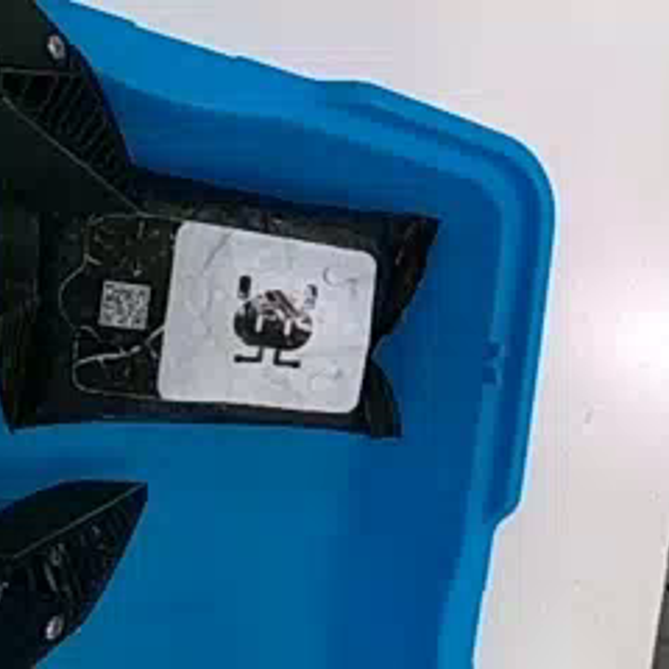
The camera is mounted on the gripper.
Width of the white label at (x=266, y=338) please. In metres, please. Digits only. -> 0.067
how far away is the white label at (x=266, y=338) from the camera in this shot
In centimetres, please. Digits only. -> 19.9
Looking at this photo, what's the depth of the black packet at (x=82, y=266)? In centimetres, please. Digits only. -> 18.0
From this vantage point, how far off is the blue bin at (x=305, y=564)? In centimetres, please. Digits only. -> 24.6
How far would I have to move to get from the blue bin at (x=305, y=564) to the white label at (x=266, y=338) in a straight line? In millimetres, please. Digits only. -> 105
